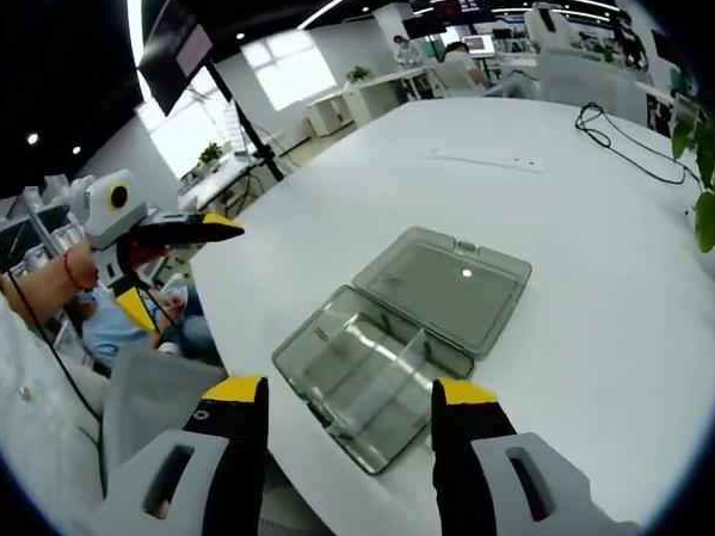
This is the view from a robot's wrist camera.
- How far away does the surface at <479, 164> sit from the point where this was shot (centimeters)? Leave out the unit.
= 42.8
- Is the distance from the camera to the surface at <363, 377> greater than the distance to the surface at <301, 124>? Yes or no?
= No
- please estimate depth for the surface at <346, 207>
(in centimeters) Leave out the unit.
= 49.3
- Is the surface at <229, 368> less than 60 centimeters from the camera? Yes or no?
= Yes
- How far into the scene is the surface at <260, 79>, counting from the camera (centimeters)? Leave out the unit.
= 366.3
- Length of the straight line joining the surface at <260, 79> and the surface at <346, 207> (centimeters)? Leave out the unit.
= 512.9
